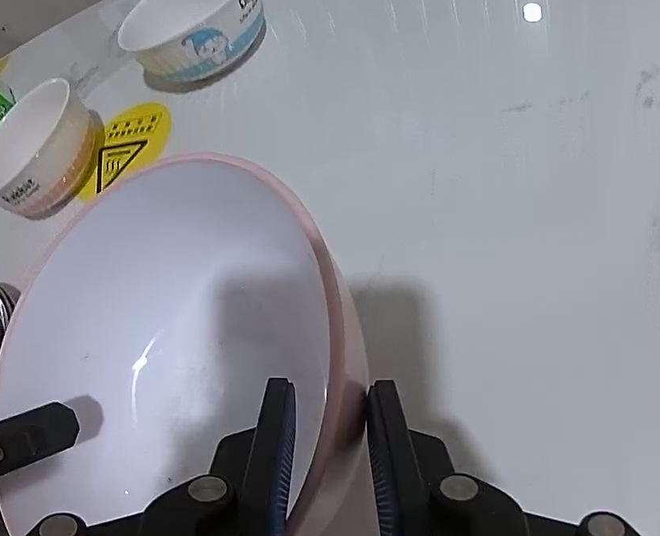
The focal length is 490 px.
The camera sees pixel (483, 186) at a depth of 235 millimetres.
The depth at pixel (365, 328) is 222 millimetres.
From where the picture was taken, pixel (507, 258) is about 214 millimetres away.
Pixel (247, 115) is at a depth of 320 millimetres.
The photo places pixel (564, 4) at a depth of 275 millimetres.
The depth at pixel (429, 212) is 238 millimetres.
The camera sees pixel (473, 215) at a depth of 229 millimetres.
